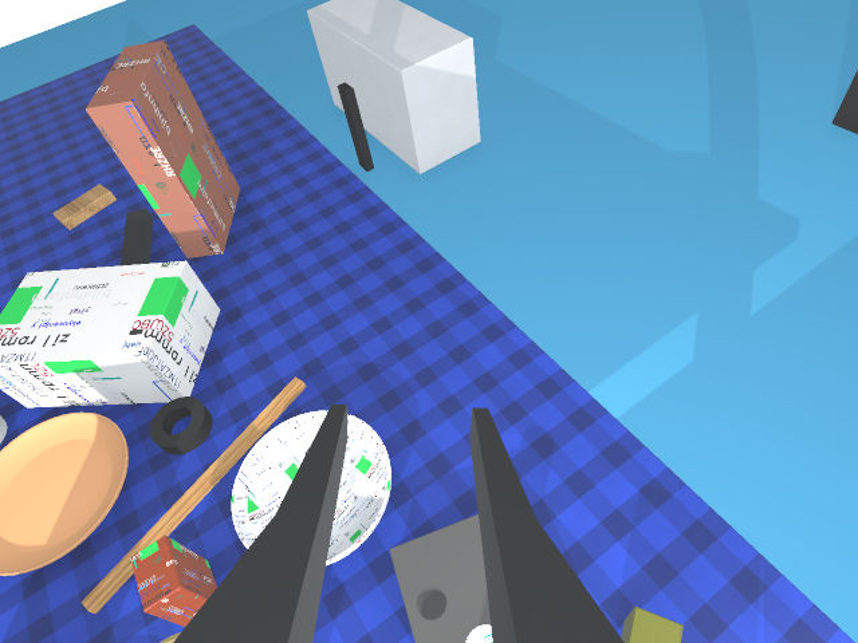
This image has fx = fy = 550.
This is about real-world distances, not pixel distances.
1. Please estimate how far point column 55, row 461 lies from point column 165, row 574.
26.3 cm.
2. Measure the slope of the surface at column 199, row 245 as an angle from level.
90°.
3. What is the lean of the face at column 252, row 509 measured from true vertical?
46°.
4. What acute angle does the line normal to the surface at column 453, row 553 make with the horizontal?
90°.
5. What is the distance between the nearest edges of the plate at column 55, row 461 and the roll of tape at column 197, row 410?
2.5 cm.
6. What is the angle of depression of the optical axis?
51°.
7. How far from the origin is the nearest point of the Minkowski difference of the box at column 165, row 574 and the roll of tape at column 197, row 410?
12.2 cm.
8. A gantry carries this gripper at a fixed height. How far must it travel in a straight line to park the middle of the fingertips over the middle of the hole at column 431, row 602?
4.0 cm.
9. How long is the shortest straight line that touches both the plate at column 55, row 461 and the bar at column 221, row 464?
4.5 cm.
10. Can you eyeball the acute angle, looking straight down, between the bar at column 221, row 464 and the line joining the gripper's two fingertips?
54°.
